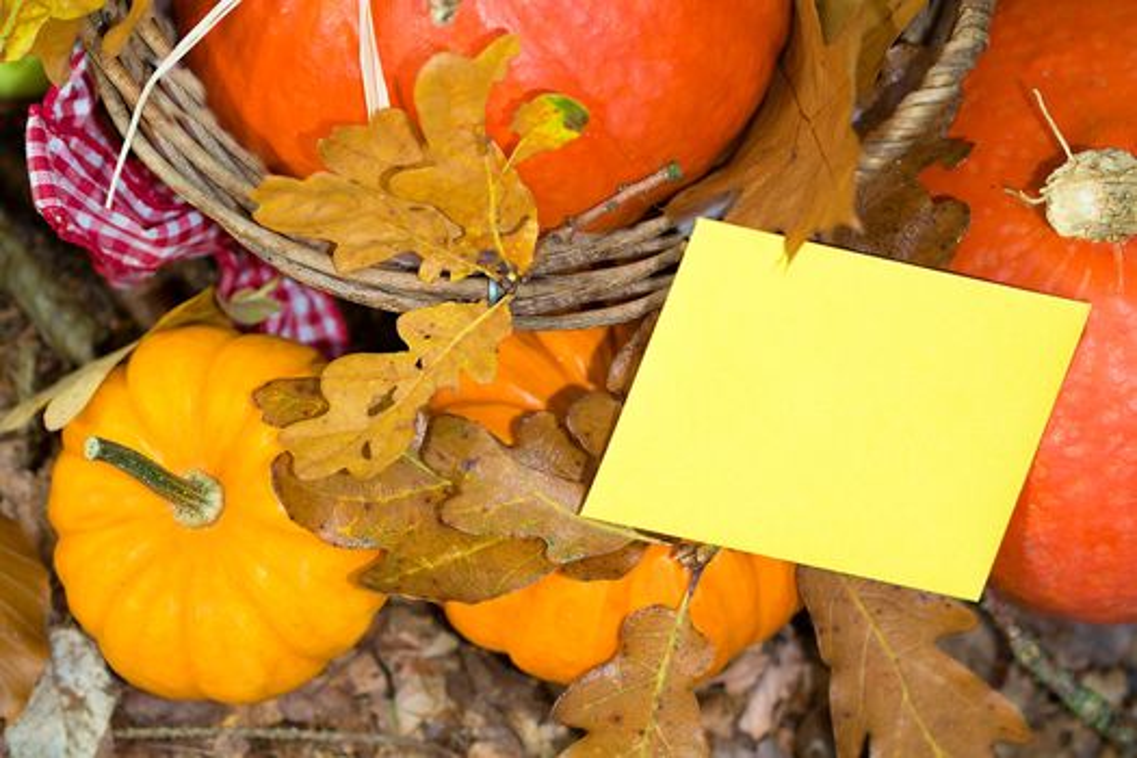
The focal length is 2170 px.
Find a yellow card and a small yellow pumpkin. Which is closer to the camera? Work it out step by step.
Yellow card: at (837, 412), depth ≈ 60.3 cm
Small yellow pumpkin: at (195, 527), depth ≈ 67.8 cm
Depths: 60.3 < 67.8
Answer: yellow card
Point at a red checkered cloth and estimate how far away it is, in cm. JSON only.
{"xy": [146, 215], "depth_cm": 68.5}
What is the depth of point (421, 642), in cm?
74.8
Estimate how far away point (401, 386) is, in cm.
58.8
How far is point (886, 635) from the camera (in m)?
0.66
